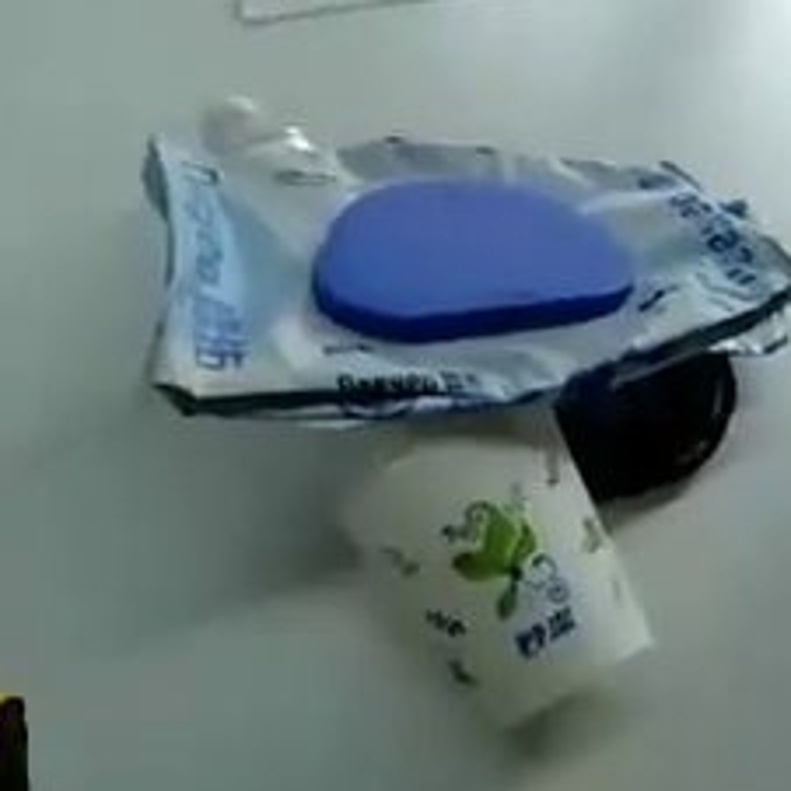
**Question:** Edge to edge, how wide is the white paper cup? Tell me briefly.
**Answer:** The white paper cup: about 0.062 m.

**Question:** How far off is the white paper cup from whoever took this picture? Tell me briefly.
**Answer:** I'd say 0.192 m.

